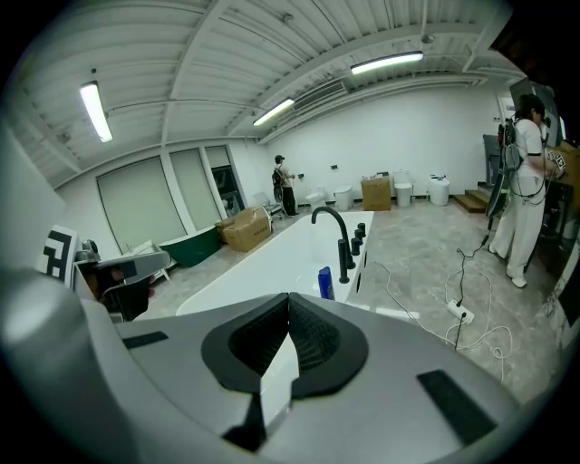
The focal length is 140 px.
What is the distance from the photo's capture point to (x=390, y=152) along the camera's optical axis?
2.532 m

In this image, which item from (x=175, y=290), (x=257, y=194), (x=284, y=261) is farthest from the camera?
(x=257, y=194)

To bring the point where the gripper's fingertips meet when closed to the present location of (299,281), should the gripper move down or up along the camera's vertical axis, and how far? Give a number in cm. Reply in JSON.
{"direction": "down", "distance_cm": 41.9}

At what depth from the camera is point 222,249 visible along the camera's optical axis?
9.316 ft

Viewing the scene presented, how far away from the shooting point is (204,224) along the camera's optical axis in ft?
10.457

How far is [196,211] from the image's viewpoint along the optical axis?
3.023 meters

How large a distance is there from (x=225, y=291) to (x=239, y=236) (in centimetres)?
163.4

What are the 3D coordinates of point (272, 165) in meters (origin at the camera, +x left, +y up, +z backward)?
(0.748, 2.329, -4.667)

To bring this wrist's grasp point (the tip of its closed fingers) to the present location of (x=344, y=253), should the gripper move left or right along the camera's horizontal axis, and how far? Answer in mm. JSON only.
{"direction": "right", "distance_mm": 190}

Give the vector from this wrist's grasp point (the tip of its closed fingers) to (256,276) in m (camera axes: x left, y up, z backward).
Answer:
(0.255, -0.289, -0.843)

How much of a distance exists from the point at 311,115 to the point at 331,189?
207.5cm

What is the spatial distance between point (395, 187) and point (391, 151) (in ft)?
2.933

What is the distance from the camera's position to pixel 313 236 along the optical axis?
4.776 ft

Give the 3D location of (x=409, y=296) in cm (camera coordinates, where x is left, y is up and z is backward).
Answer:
(-90.2, -52.1, -81.4)

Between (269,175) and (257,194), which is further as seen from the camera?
(269,175)

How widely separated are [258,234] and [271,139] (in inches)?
141.62

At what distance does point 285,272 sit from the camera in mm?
1160

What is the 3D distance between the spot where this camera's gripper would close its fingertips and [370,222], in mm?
1042

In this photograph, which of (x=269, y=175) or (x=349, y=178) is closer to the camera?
(x=349, y=178)

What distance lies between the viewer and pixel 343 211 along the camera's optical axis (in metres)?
3.238

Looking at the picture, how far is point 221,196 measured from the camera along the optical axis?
3593 mm

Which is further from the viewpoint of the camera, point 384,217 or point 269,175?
point 269,175

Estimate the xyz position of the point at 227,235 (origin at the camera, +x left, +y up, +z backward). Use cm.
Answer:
(124.2, -10.4, -247.4)

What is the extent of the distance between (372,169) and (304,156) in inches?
77.43

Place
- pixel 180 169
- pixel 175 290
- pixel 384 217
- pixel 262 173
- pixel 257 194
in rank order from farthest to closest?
pixel 262 173 → pixel 257 194 → pixel 180 169 → pixel 384 217 → pixel 175 290

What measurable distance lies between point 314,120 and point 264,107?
1.477 meters

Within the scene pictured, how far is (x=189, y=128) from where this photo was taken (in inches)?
87.94
